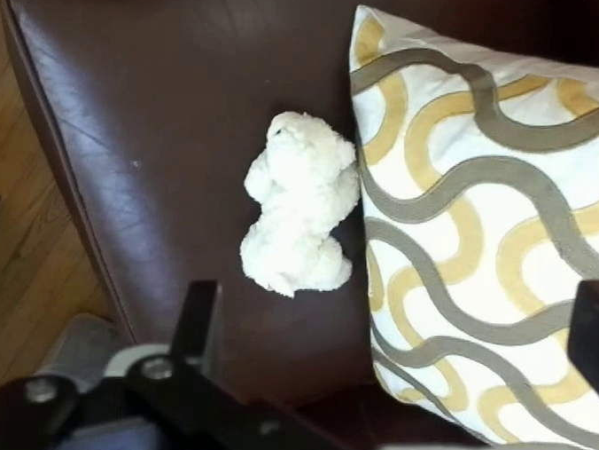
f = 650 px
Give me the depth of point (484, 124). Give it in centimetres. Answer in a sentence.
The distance between the camera and point (484, 124) comes out to 51.7 centimetres.
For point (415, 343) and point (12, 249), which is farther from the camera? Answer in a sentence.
From the camera's viewpoint, the farther of point (415, 343) and point (12, 249) is point (12, 249).
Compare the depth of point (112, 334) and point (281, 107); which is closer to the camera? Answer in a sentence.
Looking at point (112, 334) and point (281, 107), what sits nearer the lens is point (281, 107).
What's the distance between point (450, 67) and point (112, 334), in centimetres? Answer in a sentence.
A straight line from point (450, 67) to point (112, 334) would be 85.7 centimetres long.
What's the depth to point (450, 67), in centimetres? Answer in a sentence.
From where the picture was taken, point (450, 67) is about 55.5 centimetres away.
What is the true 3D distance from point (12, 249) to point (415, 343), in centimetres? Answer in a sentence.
The actual distance between point (12, 249) and point (415, 343) is close to 81.3 centimetres.
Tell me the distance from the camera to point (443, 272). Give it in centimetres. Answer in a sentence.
Point (443, 272) appears at a camera distance of 55.4 centimetres.
